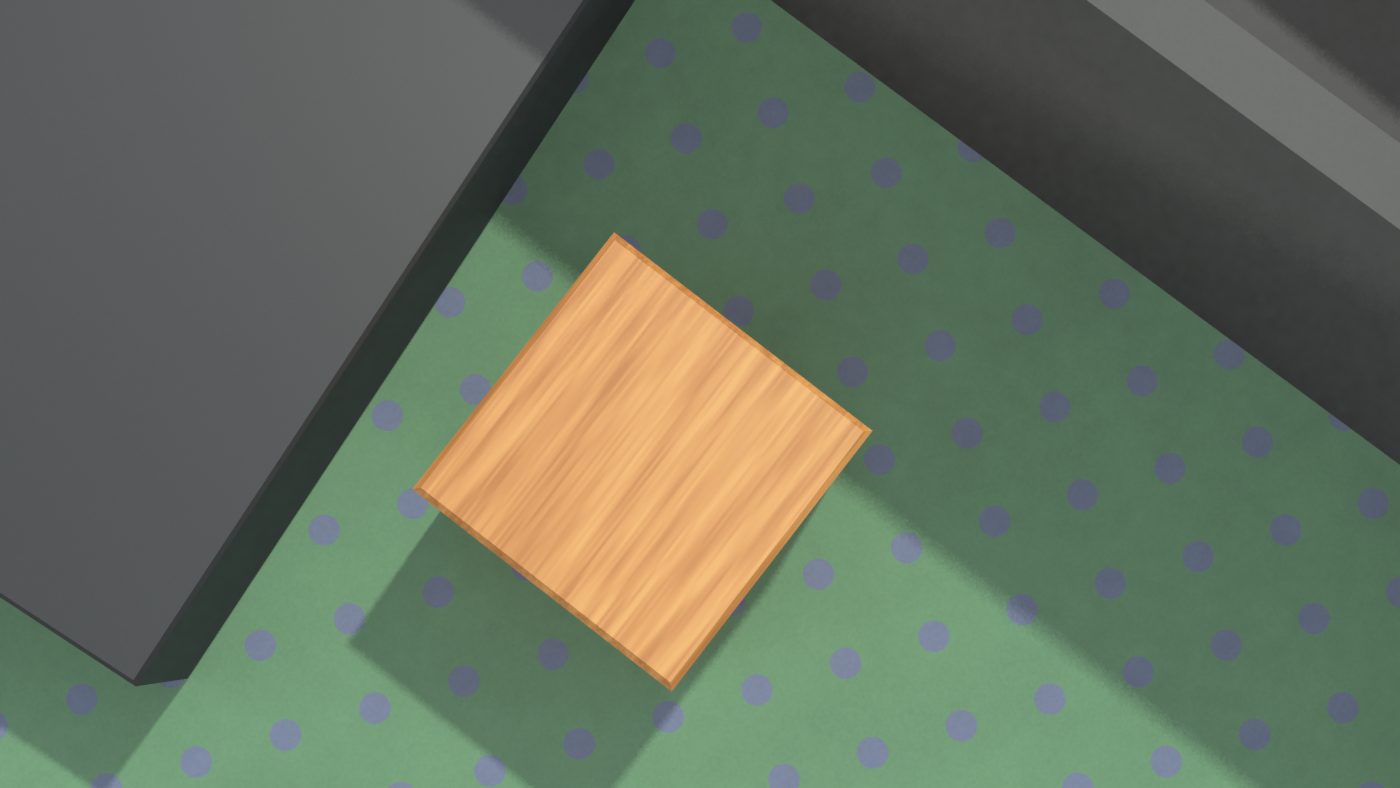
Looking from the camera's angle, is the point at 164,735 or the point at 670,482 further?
the point at 164,735

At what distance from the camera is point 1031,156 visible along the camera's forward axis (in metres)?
0.43

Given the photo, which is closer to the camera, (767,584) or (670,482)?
(670,482)

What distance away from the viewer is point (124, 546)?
40.7 cm

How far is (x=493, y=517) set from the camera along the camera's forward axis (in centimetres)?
39.5

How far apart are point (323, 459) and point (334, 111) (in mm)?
69

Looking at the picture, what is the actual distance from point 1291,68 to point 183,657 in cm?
22.3

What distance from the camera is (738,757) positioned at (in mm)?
447

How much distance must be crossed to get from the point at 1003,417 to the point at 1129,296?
0.03 meters

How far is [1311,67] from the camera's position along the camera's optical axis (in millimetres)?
456

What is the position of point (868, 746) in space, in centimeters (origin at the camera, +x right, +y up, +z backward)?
(3.2, -6.7, -44.7)

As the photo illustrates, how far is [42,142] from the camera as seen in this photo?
0.41 metres

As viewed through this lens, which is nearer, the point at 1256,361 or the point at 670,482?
the point at 670,482

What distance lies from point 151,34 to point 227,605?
106 mm

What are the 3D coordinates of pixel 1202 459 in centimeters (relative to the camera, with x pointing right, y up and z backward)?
(9.7, -1.3, -45.2)

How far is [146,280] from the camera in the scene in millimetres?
411

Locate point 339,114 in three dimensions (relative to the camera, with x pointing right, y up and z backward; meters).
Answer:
(-0.063, 0.049, -0.413)

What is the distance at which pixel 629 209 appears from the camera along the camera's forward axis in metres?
0.46

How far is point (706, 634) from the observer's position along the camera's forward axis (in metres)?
0.39

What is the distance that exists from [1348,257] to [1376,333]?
0.03 meters

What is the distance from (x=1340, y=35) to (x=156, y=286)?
23.0 cm
